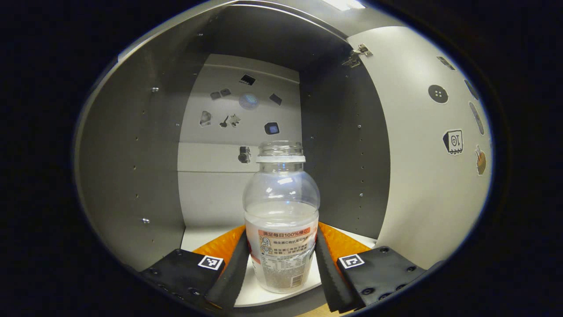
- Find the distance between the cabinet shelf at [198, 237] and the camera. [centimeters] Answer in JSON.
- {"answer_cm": 23.7}
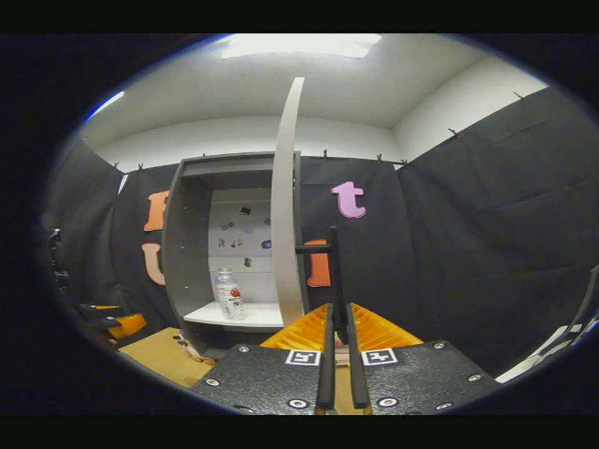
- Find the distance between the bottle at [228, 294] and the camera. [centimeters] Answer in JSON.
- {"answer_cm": 38.5}
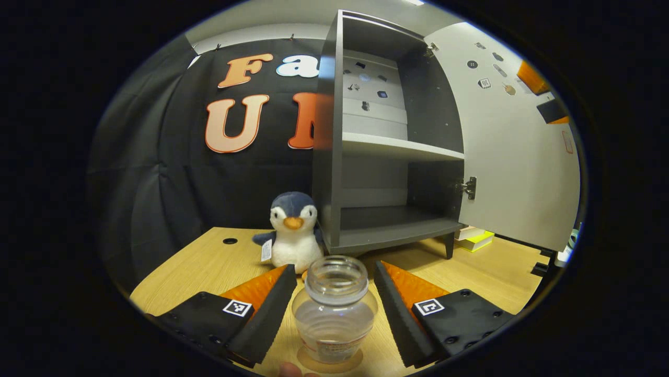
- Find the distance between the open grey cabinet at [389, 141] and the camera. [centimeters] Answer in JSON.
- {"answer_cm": 27.5}
